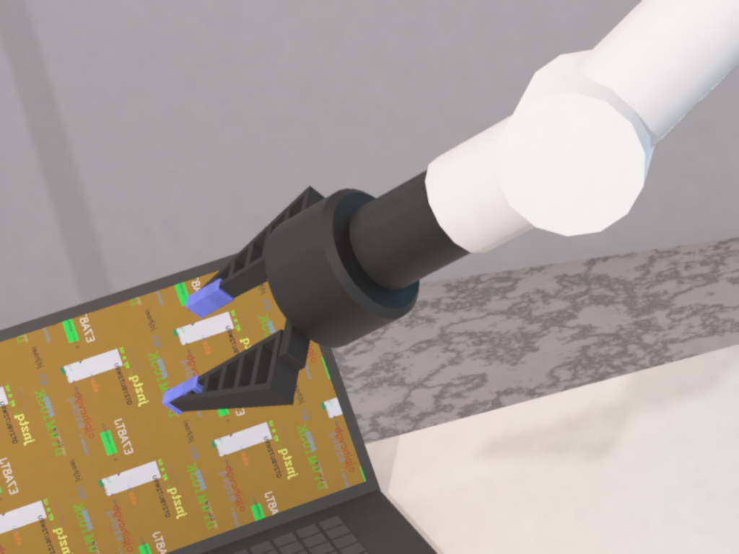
Input: Say which is nearer to the lens: the surface at (398,301) or the surface at (226,345).
Output: The surface at (398,301).
Input: What is the direct line distance between the surface at (398,301) and the surface at (125,495)?
Output: 0.62 m.
Input: Give the depth of the surface at (125,495) relative to the camera.
Output: 1.48 m.
Input: distance camera the surface at (468,71)
Output: 4.03 m.
Input: depth from camera for the surface at (552,284)
Output: 4.03 m.
